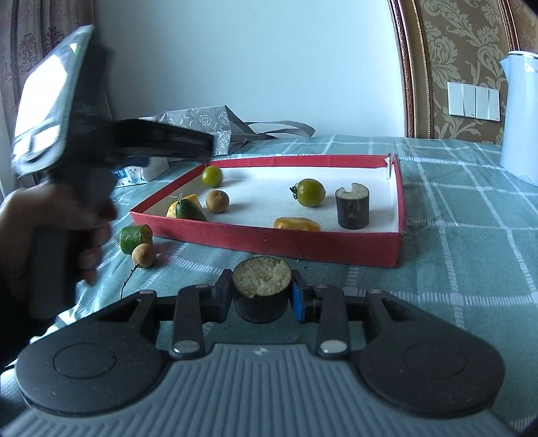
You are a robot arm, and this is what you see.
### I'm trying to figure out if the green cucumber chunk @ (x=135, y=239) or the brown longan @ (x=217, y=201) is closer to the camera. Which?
the green cucumber chunk

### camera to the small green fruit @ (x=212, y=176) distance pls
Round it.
about 15 inches

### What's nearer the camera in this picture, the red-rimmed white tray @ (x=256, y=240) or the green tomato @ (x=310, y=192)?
the red-rimmed white tray

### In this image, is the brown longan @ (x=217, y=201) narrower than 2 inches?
yes

